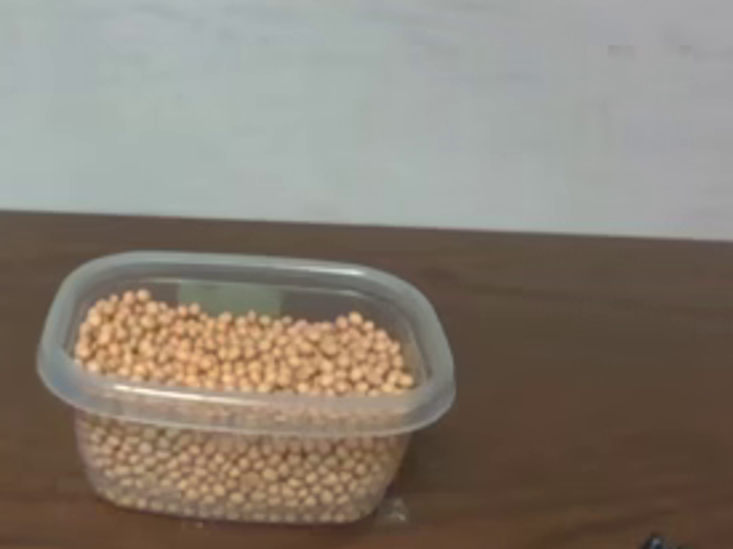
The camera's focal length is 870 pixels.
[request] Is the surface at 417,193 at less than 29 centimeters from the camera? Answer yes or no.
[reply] No.
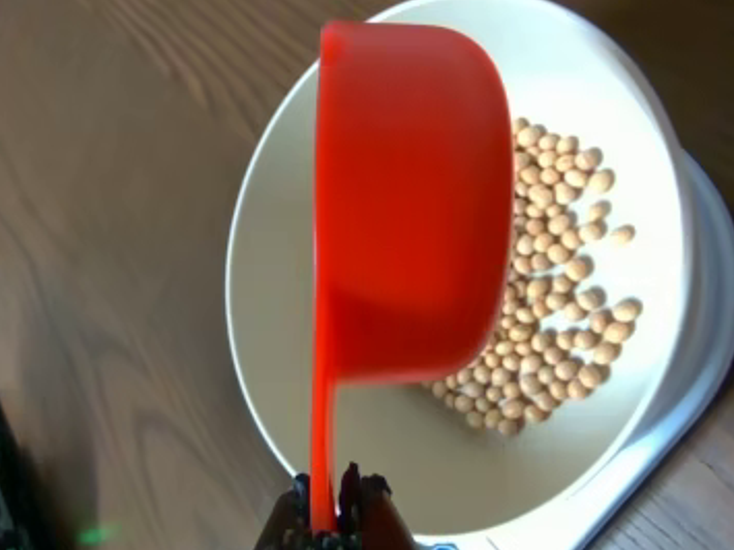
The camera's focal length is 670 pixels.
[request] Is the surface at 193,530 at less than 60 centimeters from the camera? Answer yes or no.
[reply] Yes.
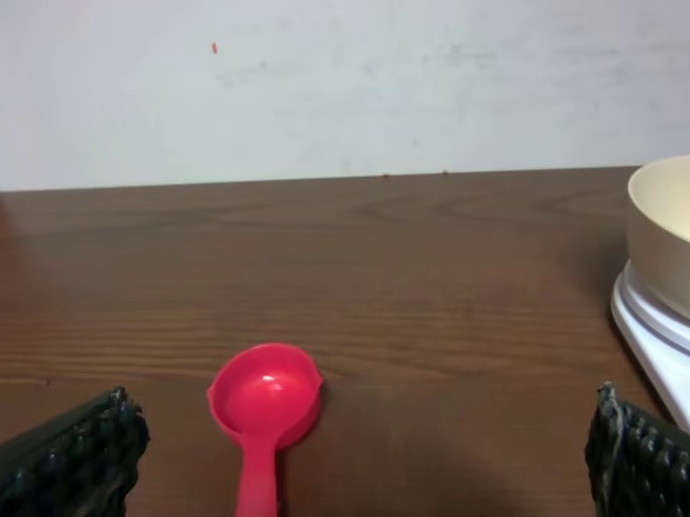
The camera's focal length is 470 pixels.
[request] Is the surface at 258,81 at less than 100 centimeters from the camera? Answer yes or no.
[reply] Yes.
